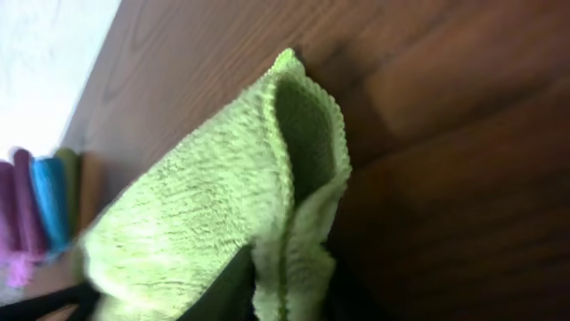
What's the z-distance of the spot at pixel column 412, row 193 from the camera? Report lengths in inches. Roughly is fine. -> Around 3 in.
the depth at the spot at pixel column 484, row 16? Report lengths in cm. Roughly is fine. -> 7 cm from the camera.
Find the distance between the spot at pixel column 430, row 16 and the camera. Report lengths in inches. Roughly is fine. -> About 3 in.
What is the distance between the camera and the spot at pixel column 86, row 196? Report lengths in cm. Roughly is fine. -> Estimated at 35 cm.
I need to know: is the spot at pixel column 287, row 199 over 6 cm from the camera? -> yes
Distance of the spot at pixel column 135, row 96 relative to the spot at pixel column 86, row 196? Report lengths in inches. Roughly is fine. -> Looks like 7 in.
